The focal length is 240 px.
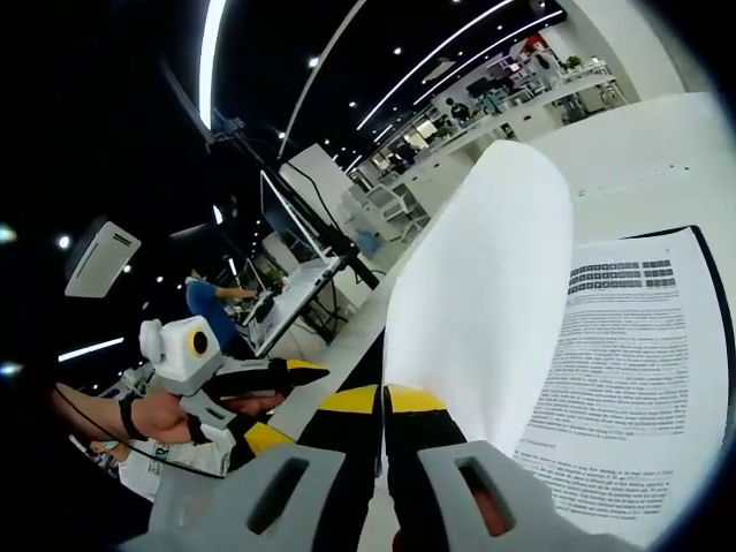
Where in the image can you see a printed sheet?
[645, 346]

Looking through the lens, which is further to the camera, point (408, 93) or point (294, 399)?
point (408, 93)

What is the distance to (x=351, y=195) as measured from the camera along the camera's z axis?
12.153ft

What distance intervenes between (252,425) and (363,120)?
19.993 feet

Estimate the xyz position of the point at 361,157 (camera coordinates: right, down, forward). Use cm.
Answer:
(-18.2, -282.8, 532.7)

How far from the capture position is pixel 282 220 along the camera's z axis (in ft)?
1.787

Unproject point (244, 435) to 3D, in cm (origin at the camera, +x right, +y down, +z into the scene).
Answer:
(-9.8, 12.3, 14.2)

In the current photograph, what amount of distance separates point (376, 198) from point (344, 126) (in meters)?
2.877

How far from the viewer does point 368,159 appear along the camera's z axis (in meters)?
5.293

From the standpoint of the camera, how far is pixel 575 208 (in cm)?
25.9

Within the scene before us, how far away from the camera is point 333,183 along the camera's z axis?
456.5 cm

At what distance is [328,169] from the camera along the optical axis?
4.613 m

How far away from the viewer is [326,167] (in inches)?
181.26

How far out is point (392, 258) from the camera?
325.1 cm

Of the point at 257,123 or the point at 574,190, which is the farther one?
the point at 257,123

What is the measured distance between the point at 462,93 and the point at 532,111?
13.762ft

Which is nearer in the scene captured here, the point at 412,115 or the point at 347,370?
the point at 347,370

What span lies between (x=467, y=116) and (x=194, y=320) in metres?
6.125
